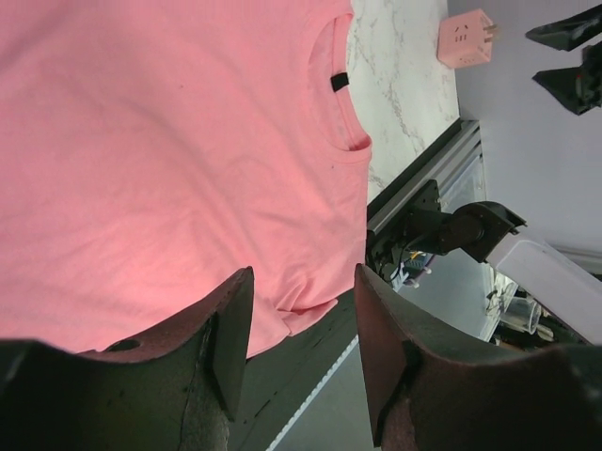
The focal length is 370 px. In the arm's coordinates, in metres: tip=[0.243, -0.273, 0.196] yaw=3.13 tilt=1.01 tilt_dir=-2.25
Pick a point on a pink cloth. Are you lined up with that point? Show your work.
Pink cloth: at (182, 147)
Spot straight below the gripper: (135, 227)
Error right in the picture ≈ 0.040 m
Error up in the picture ≈ 0.060 m
Picture right, in the arm's axes = (cos(yaw), sin(yaw)) = (cos(3.13), sin(3.13)) = (-1.000, 0.012)
Picture up, in the arm's axes = (-sin(yaw), cos(yaw)) = (-0.012, -1.000)
Move = error right × picture right + error up × picture up = 0.040 × (-1.000, 0.012) + 0.060 × (-0.012, -1.000) = (-0.041, -0.060) m
Goal = tip + move = (0.243, -0.273) + (-0.041, -0.060) = (0.202, -0.333) m
Distance to move = √((-0.041)² + (-0.060)²) = 0.073 m
Lined up (within 0.02 m)? 0.073 ≥ 0.02, so no
